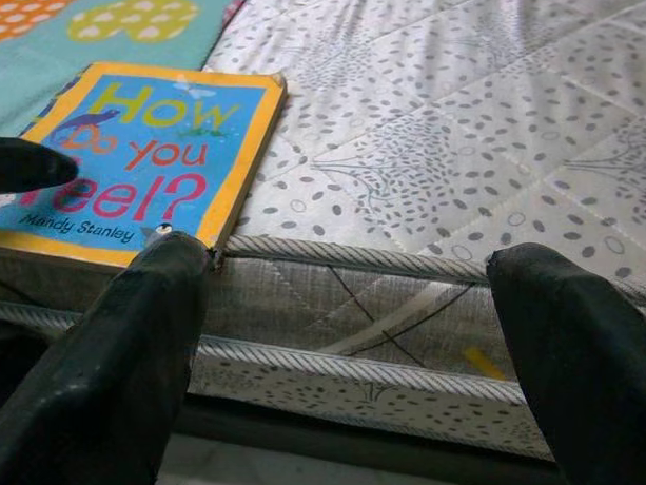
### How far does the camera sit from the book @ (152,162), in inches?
10.5in

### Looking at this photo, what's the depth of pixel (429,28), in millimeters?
371mm

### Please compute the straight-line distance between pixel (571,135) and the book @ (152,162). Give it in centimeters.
27.0cm

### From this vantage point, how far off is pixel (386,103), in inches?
12.2in

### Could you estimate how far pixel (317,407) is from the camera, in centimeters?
33.7cm

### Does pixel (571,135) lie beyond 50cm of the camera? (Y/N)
N

